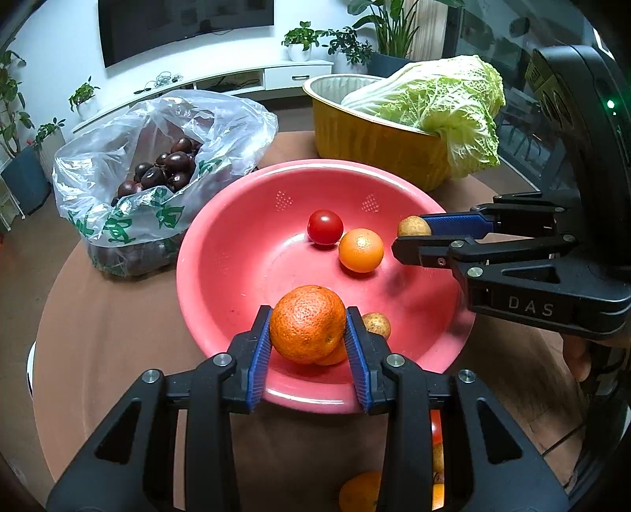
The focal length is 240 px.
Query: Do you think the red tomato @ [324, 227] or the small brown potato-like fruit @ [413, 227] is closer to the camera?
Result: small brown potato-like fruit
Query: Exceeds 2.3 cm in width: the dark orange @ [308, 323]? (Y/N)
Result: Y.
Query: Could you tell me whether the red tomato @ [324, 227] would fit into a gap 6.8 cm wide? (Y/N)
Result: Y.
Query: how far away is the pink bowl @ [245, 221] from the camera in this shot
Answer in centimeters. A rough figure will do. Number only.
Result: 19
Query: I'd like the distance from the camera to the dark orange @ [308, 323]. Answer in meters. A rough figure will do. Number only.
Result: 0.10
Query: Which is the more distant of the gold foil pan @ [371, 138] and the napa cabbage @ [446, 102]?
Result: gold foil pan
